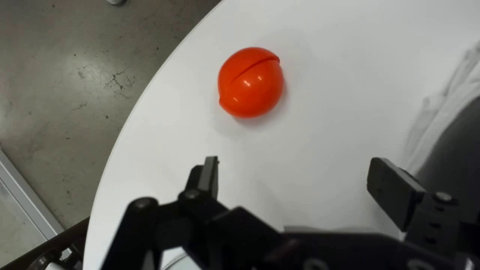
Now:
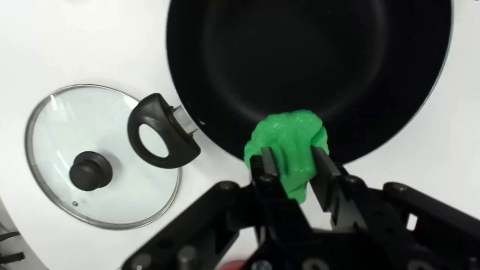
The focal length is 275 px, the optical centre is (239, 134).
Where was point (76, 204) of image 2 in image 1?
out of view
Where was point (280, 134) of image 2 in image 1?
moved
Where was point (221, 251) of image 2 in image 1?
on the gripper
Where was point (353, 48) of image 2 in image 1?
out of view
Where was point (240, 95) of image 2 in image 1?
out of view
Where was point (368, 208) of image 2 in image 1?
on the gripper
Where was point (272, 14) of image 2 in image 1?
out of view
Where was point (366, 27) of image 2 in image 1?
out of view
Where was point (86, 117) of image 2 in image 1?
out of view
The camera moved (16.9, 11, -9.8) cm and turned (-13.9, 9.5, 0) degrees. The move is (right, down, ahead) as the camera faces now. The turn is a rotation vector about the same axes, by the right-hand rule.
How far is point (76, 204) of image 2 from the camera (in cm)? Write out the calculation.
Same point in image 1: out of view, so can't triangulate
Estimated depth ≈ 46.9 cm
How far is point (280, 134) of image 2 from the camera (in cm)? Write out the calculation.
Same point in image 1: it moved, so can't triangulate
Estimated depth ≈ 17.1 cm
